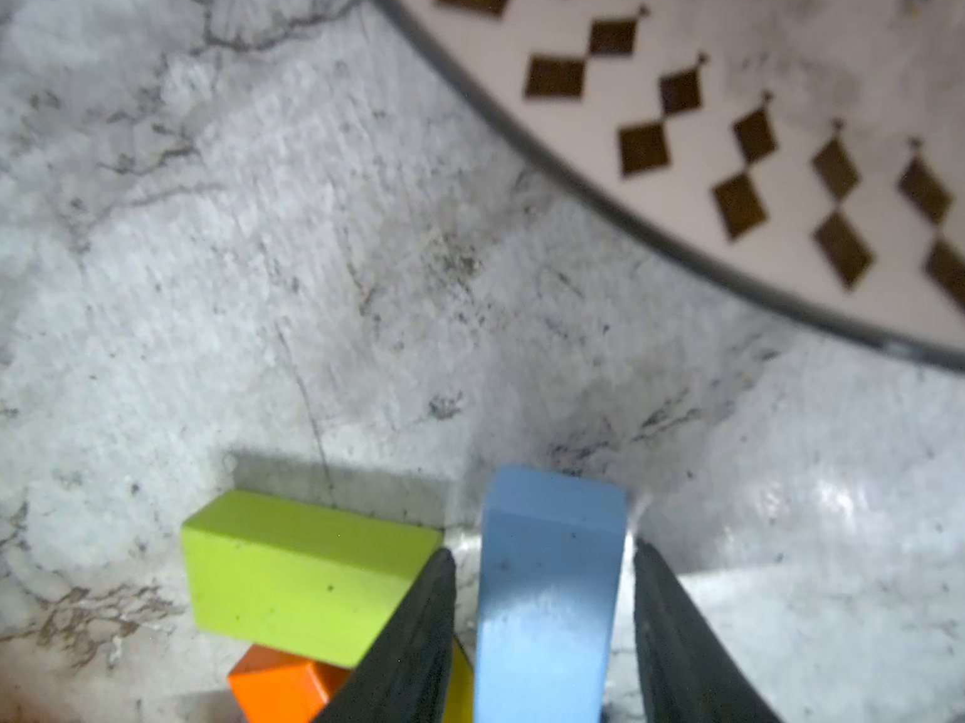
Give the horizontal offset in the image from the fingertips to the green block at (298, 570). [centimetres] 5.6 centimetres left
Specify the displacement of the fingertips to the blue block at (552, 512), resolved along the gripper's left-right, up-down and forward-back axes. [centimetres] 0.1 centimetres right, 2.4 centimetres up, 0.5 centimetres back
